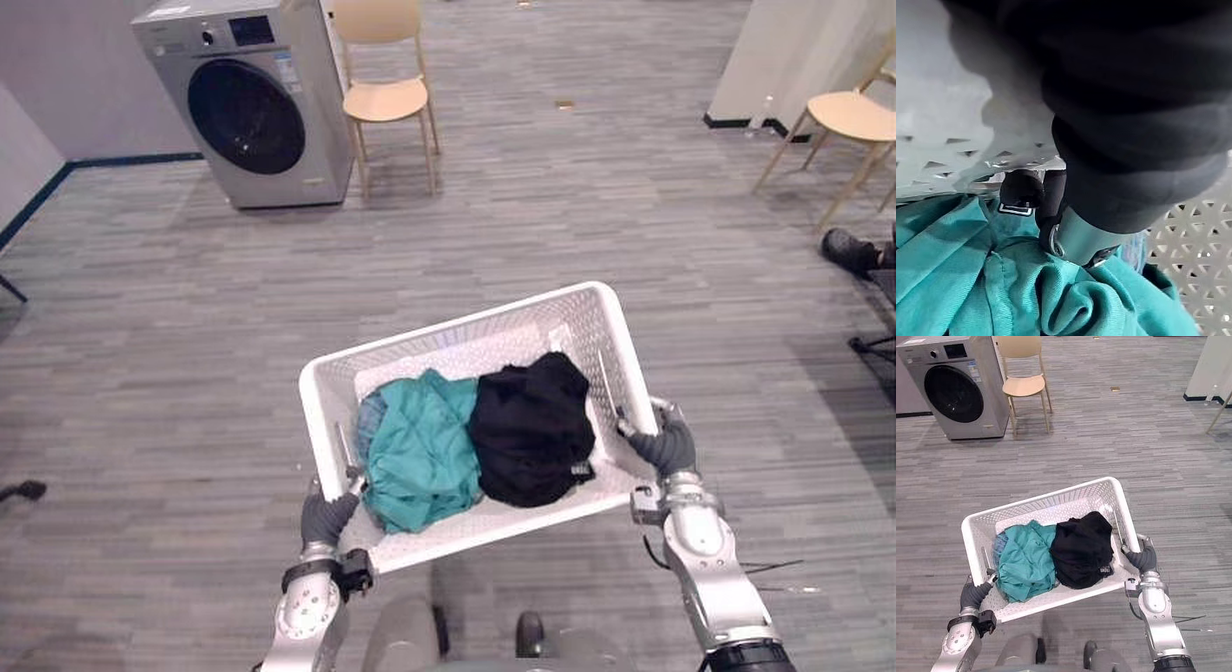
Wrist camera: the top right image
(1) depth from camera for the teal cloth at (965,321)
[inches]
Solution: 3.6 in
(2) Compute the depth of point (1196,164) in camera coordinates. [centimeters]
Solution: 6.9 cm
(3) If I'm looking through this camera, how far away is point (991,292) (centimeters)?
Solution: 9.4 cm
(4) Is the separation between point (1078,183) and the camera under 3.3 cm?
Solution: no
